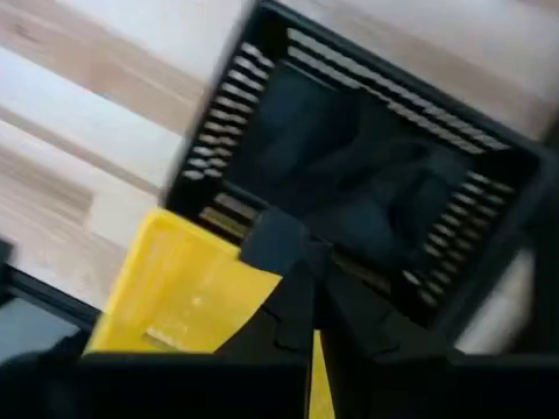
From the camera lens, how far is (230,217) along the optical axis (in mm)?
213

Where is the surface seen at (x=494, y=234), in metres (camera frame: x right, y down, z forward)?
(0.104, 0.012, 0.182)

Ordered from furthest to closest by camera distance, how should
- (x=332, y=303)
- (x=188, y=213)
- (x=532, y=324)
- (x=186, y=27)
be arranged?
(x=186, y=27), (x=188, y=213), (x=532, y=324), (x=332, y=303)

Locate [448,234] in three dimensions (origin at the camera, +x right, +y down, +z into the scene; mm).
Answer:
(96, 14, 215)

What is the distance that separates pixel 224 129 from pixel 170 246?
7.8 centimetres

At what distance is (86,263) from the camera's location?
0.872ft

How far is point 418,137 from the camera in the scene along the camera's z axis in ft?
0.717

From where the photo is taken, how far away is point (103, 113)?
240 mm

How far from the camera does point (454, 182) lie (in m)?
0.221

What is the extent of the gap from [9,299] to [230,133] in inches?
8.46

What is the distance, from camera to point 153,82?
0.233m

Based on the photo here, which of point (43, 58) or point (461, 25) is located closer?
point (461, 25)

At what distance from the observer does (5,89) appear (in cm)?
24.3

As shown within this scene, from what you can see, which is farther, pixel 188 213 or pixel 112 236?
pixel 112 236

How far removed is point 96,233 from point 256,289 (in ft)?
0.385

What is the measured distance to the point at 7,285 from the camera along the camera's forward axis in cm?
27.4

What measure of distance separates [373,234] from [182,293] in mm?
135
